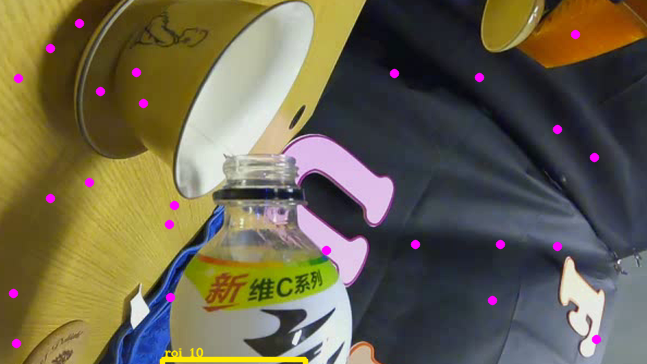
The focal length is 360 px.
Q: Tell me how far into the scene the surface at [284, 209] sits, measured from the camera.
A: 0.101 metres, roughly.
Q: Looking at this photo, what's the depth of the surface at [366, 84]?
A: The camera is 0.920 metres from the surface at [366, 84].
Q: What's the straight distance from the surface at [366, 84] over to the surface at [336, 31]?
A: Looks like 0.410 metres.
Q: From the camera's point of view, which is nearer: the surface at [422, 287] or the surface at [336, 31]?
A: Pretty sure it's the surface at [336, 31].
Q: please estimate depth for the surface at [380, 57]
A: Looks like 0.942 metres.
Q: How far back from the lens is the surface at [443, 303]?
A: 0.695 metres or so.
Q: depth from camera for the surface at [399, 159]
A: I'd say 0.861 metres.
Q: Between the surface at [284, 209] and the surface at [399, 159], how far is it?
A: It's about 0.790 metres.
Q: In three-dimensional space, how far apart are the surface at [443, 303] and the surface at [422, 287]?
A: The distance is about 0.068 metres.
